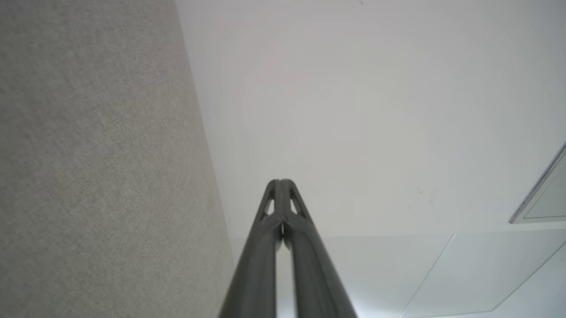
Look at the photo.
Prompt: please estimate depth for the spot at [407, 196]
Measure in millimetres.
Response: 657 millimetres

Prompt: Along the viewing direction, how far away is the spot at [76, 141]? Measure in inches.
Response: 5.6 inches

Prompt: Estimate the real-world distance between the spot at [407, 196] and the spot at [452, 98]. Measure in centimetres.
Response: 30.7 centimetres

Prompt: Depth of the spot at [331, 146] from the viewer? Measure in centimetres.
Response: 59.5 centimetres

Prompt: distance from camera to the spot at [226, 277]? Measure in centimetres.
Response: 45.6 centimetres

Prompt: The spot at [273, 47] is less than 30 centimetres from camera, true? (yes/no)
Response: no

